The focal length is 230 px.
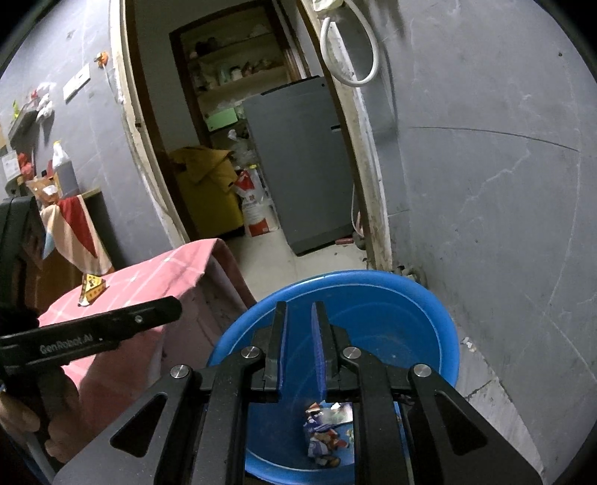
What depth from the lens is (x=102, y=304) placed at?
28.1 centimetres

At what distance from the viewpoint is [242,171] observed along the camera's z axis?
5.170 ft

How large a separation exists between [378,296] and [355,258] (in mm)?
827

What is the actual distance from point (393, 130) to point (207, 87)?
1681 mm

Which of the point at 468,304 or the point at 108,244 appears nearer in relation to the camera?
the point at 468,304

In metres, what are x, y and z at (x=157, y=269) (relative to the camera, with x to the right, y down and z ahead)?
(-0.195, 0.029, 0.282)

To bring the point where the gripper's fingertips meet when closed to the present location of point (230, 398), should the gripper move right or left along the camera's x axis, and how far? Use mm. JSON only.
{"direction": "left", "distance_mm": 20}

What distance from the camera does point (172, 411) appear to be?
0.047 meters

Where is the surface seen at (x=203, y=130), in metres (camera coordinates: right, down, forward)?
(-0.759, -0.972, 1.596)

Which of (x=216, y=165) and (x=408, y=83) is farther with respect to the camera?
(x=216, y=165)

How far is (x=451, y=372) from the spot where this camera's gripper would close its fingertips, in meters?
0.136

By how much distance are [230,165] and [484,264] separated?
1592mm

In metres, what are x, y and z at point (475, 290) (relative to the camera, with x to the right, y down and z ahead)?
(0.472, 0.109, 0.460)

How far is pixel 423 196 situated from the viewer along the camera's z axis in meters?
0.623

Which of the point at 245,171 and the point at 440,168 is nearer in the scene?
the point at 440,168

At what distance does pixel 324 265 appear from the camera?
1115 mm

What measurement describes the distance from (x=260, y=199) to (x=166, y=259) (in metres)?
1.361

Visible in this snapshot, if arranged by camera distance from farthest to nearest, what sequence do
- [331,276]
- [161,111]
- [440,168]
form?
[161,111], [440,168], [331,276]

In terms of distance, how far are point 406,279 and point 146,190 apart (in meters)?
0.801

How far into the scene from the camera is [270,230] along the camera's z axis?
1.683m

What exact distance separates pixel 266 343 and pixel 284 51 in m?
2.094

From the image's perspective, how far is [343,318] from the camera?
1.073 feet

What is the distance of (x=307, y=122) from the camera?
94.7 centimetres

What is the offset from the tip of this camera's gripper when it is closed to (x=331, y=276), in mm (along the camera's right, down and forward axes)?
(49, 2, 189)

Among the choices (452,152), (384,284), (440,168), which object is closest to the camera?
(384,284)

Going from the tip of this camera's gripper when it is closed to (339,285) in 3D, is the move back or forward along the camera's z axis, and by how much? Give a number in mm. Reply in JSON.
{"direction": "forward", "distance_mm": 180}

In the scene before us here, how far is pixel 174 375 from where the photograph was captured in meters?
0.062
